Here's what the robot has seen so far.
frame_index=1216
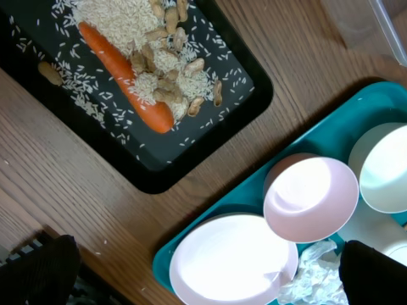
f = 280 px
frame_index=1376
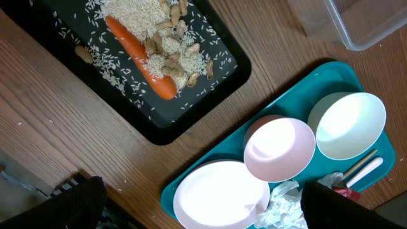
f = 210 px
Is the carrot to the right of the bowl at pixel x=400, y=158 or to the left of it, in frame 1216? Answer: left
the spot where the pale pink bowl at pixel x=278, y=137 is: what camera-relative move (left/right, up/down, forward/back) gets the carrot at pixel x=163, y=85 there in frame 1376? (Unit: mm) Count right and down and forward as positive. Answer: (189, 80, 72)
